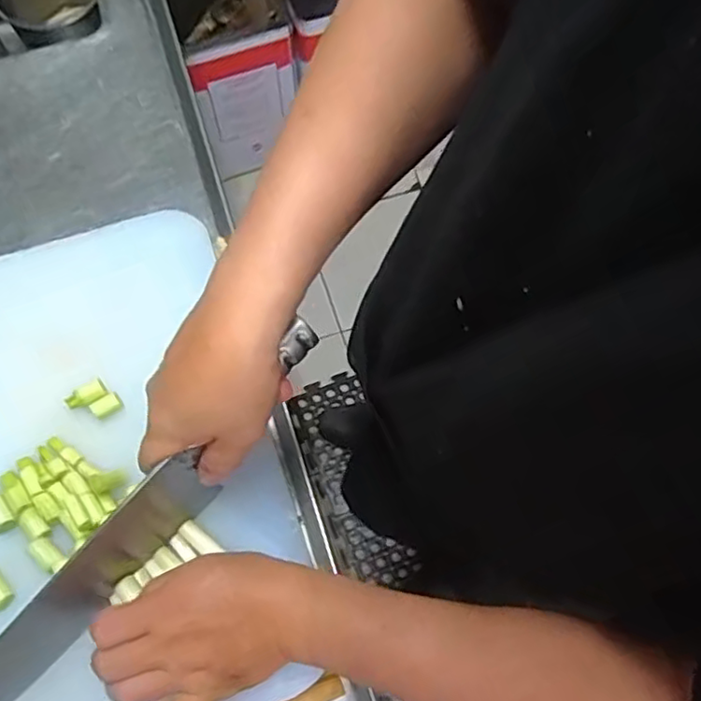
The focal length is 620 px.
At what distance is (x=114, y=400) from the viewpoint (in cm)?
46.3

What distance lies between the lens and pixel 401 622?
0.336m

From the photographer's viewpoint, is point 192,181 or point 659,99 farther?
point 192,181

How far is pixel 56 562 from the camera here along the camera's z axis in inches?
16.00

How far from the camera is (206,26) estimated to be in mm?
1341

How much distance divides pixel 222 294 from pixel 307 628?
0.653 feet

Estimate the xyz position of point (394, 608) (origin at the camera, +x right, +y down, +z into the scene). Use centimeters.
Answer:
(2.6, 15.3, 34.5)

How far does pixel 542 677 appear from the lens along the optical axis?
0.283 m

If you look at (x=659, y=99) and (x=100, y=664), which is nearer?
(x=659, y=99)

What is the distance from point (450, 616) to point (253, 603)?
0.389 ft

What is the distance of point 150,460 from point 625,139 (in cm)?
28.7

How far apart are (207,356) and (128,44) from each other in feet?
1.507

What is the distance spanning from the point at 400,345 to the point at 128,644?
238 mm

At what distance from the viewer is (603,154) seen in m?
0.213

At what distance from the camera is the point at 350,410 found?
1.308 m

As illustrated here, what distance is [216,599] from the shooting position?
35.6cm

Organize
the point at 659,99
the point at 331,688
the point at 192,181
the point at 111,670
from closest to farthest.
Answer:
the point at 659,99
the point at 111,670
the point at 331,688
the point at 192,181

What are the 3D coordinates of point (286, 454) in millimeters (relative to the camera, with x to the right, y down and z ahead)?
(-51, 86, 480)

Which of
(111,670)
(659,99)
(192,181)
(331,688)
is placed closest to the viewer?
(659,99)

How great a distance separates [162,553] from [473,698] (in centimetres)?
23.4

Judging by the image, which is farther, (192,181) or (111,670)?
(192,181)

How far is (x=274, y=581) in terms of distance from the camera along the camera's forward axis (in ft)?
1.201

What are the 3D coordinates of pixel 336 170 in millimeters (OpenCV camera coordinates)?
(-8, -88, 345)
